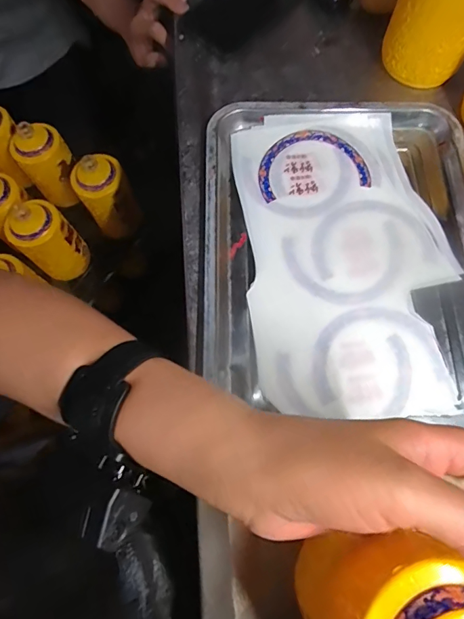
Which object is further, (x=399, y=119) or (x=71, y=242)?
(x=71, y=242)

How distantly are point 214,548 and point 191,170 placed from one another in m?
0.325

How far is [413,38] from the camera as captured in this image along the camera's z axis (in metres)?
0.403

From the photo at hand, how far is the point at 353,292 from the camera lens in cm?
38.2

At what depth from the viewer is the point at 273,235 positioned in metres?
0.397

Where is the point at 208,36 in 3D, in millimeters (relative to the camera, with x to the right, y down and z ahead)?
(-27, -310, 461)

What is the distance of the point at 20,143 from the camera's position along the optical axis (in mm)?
730

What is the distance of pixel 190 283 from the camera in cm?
37.8

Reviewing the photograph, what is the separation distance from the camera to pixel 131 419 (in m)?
0.216

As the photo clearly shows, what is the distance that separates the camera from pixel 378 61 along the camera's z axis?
18.31 inches

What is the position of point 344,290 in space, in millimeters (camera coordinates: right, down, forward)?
(103, -18, 382)

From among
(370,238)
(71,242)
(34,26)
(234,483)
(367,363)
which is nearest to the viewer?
(234,483)

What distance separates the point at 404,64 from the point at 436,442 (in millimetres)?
410

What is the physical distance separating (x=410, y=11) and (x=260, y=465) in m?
0.438

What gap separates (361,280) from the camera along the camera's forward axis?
38.5cm

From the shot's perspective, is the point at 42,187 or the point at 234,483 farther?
the point at 42,187

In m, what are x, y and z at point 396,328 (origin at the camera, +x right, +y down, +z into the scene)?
(0.145, 0.016, 0.370)

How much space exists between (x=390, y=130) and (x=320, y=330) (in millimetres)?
226

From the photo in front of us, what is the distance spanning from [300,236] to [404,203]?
0.108 metres

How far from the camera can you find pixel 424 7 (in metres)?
0.372

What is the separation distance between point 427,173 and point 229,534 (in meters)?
0.378

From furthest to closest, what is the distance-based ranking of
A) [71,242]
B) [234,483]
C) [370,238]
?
1. [71,242]
2. [370,238]
3. [234,483]
